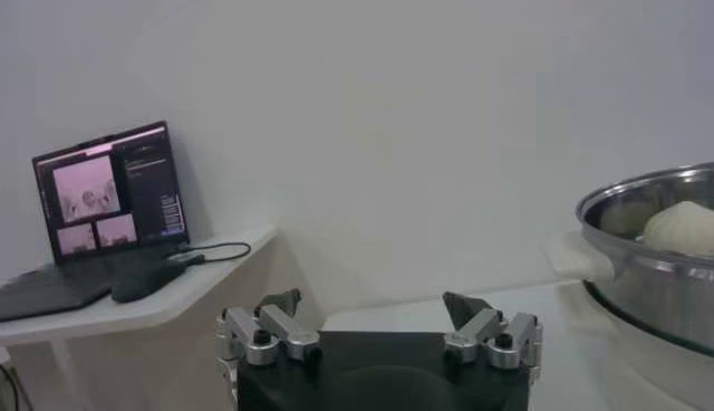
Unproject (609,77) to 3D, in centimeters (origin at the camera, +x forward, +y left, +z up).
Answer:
(58.6, -40.5, 20.9)

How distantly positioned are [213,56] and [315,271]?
46.5cm

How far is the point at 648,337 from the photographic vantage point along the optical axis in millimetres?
288

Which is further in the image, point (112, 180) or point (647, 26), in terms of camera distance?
point (112, 180)

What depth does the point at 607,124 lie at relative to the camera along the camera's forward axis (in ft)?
1.974

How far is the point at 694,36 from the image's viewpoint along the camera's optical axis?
54.7 cm

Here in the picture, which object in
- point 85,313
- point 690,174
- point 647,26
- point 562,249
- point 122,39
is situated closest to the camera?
point 562,249

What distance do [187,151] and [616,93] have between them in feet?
2.591

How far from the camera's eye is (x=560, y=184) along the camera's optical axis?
0.635 m

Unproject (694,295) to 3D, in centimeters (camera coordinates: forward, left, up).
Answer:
(25.1, -23.2, -6.1)

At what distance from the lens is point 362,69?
656 mm

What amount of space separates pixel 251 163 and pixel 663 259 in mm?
652

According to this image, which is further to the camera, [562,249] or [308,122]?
[308,122]

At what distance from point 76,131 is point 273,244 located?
1.643ft

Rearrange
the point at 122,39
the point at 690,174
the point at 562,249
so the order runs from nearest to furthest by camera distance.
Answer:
the point at 562,249 → the point at 690,174 → the point at 122,39

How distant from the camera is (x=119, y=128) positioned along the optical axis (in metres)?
0.770

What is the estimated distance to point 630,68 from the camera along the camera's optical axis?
0.578 meters

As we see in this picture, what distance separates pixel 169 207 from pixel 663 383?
2.598 ft

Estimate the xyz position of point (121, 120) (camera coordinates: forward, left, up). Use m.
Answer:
(0.765, 0.500, 0.183)

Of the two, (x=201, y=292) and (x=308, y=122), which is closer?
(x=201, y=292)

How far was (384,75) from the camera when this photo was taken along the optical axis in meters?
0.651

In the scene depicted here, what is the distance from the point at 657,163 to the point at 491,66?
1.038 ft

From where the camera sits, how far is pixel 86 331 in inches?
17.86
